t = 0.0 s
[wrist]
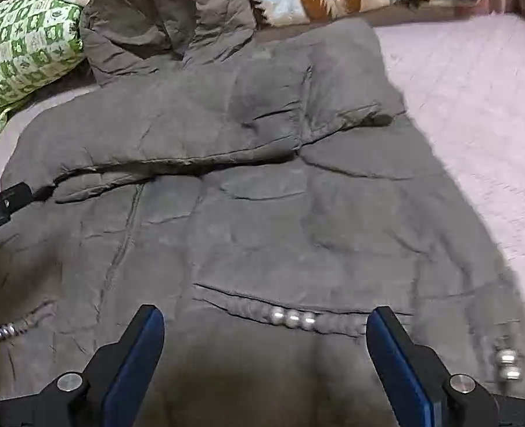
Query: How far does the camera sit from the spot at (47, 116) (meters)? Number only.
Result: 0.424
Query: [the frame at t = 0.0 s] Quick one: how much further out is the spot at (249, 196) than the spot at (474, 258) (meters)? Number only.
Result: 0.093
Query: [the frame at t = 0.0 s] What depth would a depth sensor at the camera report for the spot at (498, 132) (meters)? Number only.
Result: 0.299
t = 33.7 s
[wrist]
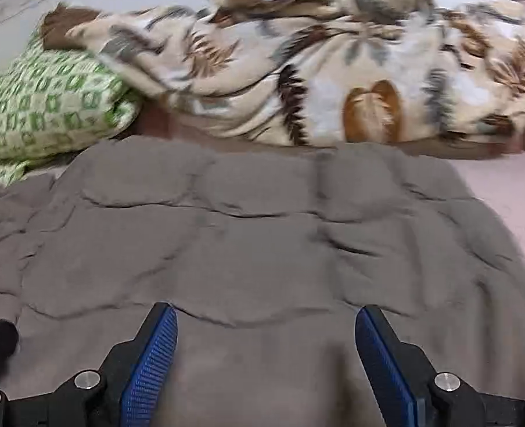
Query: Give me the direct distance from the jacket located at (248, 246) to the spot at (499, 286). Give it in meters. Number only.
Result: 0.140
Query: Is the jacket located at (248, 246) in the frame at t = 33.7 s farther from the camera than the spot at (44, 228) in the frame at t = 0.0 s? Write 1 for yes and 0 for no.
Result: 0
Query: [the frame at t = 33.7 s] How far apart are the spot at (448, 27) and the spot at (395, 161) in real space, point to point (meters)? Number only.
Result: 0.559
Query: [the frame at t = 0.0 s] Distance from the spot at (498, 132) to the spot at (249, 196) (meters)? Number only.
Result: 0.262
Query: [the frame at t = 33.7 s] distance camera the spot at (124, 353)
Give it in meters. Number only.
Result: 0.088
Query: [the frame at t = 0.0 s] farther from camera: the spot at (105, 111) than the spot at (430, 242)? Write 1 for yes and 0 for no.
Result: 1
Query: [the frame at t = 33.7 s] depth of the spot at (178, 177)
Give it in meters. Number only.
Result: 0.265
